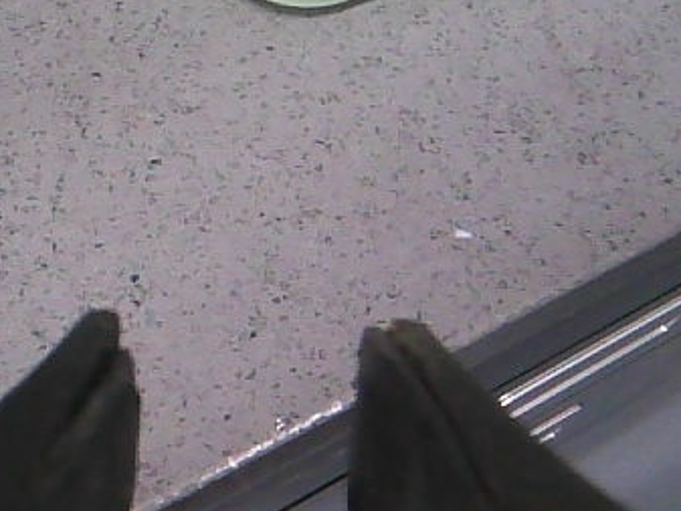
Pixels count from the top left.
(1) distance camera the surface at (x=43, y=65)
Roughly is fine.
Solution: 326 mm
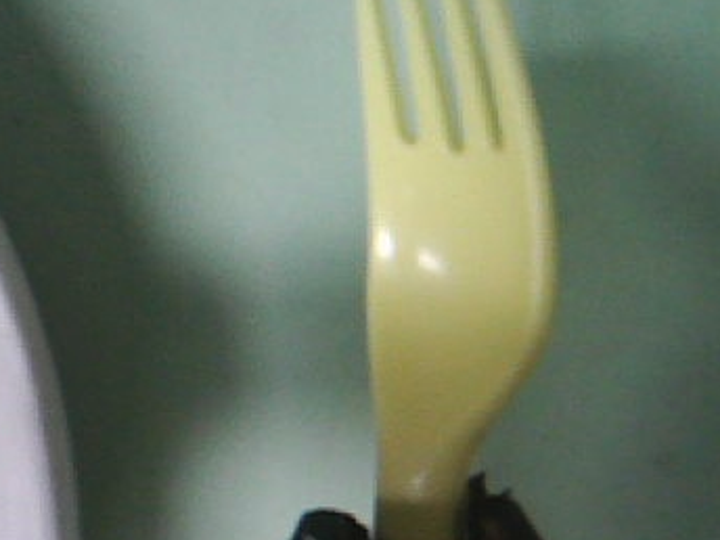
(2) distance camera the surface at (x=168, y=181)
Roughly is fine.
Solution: 152 mm
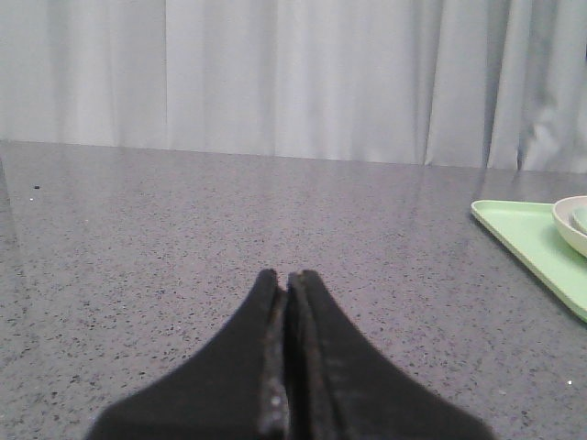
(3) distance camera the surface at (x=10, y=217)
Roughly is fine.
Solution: 444 mm
